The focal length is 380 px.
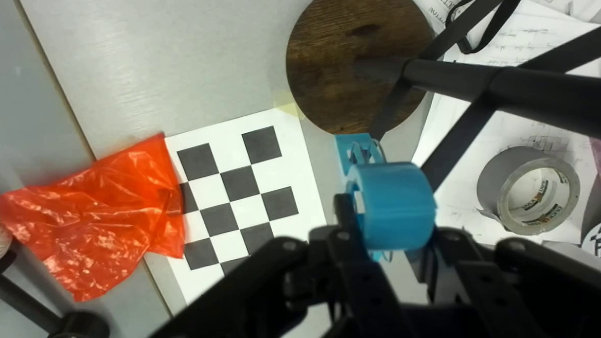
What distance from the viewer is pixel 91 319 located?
49.7cm

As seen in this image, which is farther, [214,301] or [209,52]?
[209,52]

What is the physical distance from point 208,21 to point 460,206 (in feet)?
1.267

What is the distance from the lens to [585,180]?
0.499 meters

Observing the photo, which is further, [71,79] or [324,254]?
[71,79]

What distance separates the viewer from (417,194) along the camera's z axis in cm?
13.5

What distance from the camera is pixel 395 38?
41.4 cm

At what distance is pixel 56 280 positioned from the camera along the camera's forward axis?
487mm

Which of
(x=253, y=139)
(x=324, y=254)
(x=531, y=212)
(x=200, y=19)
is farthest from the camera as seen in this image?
(x=531, y=212)

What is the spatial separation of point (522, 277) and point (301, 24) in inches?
13.79

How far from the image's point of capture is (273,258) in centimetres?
11.4

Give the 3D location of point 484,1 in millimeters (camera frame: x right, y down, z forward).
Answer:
(108, -98, 221)

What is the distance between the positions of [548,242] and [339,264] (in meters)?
0.534

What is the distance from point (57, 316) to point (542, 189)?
0.645m

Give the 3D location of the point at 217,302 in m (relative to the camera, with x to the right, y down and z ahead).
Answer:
(-0.021, 0.034, 0.095)

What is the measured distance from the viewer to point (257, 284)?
10.2 cm

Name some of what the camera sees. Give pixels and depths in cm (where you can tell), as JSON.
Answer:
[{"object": "light-blue peg", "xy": [398, 207], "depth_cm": 13.3}, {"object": "stand prong", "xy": [454, 145]}, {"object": "orange-red plastic bag", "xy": [112, 217], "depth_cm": 45.1}, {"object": "checkerboard sheet", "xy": [241, 191], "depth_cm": 47.3}]

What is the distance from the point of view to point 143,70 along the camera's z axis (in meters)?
0.423
